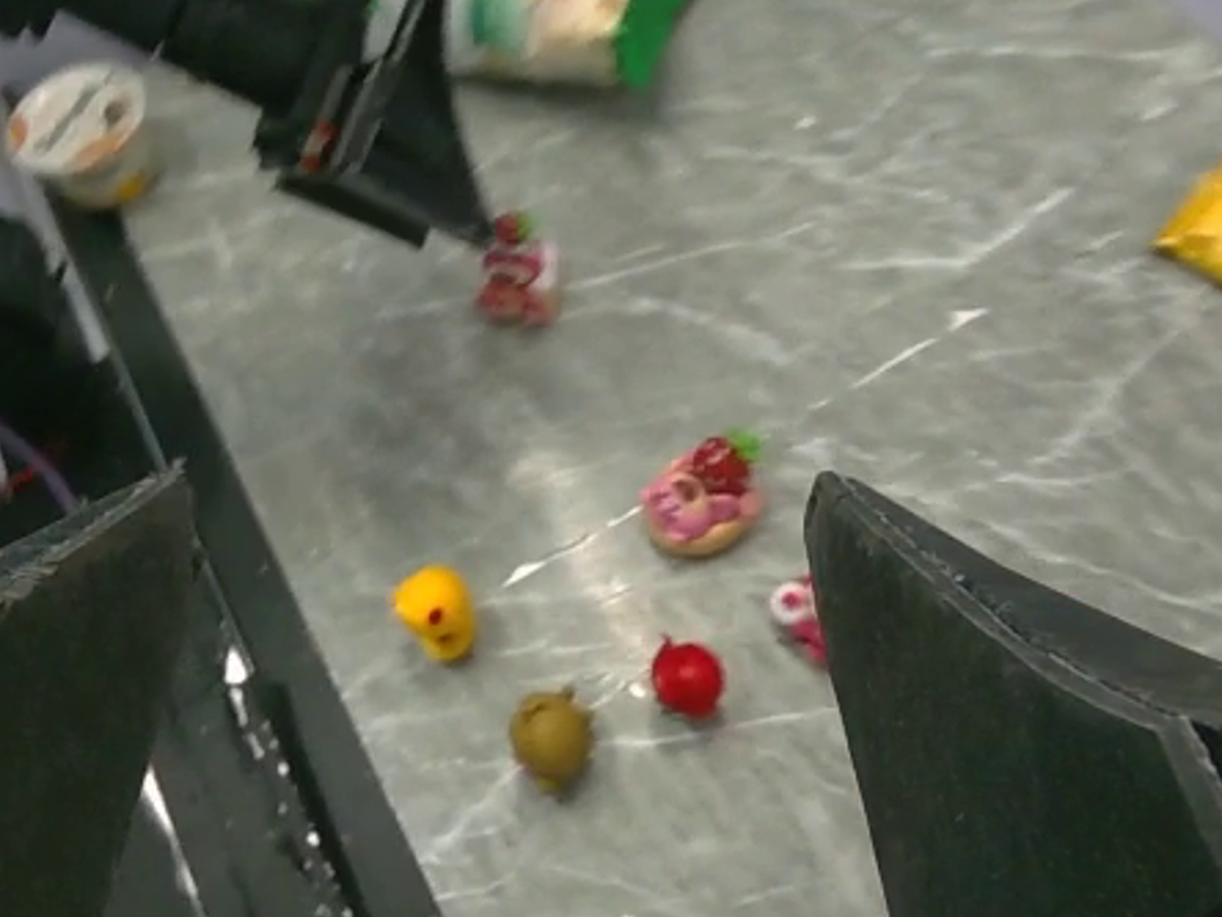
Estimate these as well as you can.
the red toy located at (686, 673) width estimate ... 0.034 meters
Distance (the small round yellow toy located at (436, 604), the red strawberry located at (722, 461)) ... 0.161 meters
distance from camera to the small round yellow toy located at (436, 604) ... 0.529 meters
